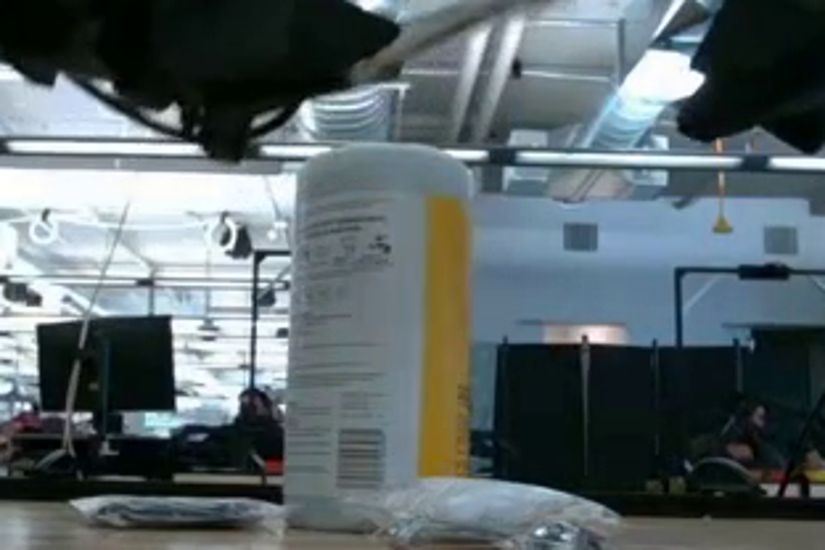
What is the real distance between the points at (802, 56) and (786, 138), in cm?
7.2
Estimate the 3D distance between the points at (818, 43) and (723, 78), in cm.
7.1
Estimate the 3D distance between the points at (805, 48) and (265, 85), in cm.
19.6
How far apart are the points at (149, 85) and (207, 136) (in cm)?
4.0
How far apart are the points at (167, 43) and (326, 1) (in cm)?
5.6
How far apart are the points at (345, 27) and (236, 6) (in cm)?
3.7
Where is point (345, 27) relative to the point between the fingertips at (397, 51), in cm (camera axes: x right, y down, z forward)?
-1.8, -0.4, -1.0
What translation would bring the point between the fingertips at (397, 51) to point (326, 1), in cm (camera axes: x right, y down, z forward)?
-2.4, -1.2, -1.1
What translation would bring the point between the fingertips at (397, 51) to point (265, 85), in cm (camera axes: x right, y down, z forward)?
-4.7, 0.7, 1.6
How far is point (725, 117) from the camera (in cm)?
30.0
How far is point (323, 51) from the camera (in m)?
0.287
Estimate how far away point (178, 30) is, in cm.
27.2
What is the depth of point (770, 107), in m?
0.303
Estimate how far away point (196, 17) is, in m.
0.283
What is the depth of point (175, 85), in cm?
32.6
